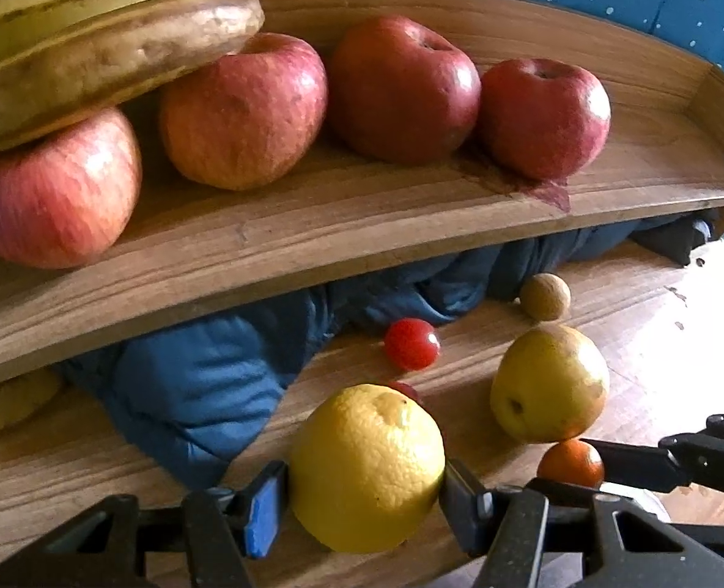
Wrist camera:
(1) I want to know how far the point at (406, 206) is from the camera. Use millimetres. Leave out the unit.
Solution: 184
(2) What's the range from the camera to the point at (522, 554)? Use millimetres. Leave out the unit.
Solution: 66
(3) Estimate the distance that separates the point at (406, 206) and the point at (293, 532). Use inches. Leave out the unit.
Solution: 5.5
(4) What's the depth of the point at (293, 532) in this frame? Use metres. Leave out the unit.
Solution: 0.163
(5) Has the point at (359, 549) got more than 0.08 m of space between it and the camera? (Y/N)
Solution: Y
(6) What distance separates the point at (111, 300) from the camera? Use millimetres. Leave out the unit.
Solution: 141
